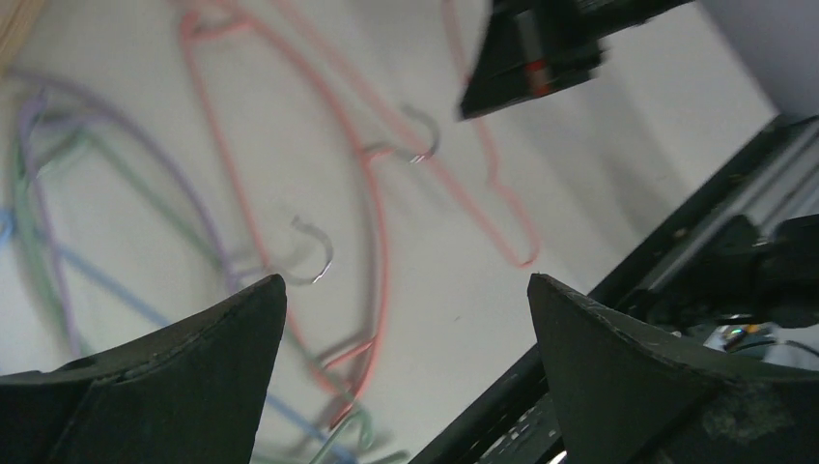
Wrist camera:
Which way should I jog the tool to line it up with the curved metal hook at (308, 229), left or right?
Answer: left
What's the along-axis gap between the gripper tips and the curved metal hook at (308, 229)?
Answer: about 6.3 in
